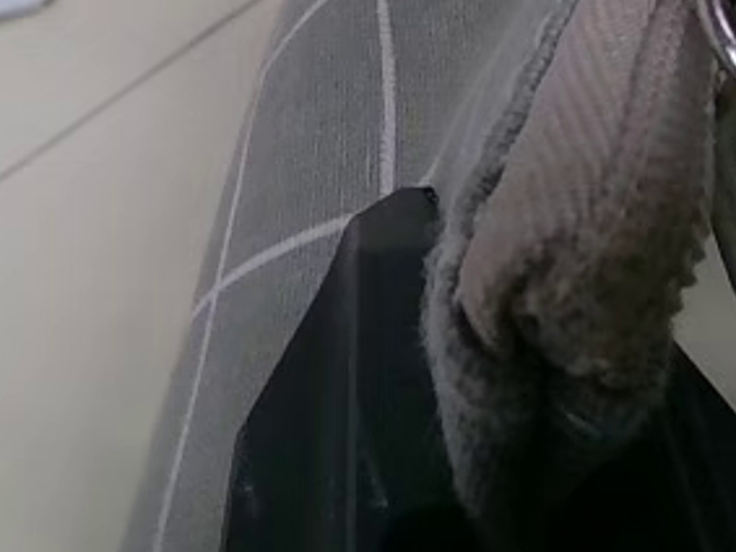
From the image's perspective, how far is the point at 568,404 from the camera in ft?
0.20

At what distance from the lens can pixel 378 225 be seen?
79 millimetres

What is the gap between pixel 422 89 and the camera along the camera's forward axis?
12.0 cm

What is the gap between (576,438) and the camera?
6.4 centimetres

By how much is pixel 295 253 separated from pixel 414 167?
0.80 inches

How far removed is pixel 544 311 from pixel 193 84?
0.22 meters

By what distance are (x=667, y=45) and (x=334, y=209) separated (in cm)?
6.4

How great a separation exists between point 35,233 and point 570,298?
0.628 feet

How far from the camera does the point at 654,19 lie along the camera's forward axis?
0.06 m

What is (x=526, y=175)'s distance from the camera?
0.06 m

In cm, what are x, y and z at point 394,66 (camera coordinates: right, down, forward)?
(0.3, -2.6, 12.7)

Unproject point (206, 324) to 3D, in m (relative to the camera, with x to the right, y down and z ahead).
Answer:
(-0.022, 0.006, 0.145)

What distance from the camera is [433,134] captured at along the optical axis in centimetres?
11.5

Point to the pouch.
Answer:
(539, 11)

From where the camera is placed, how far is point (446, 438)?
6.2 centimetres
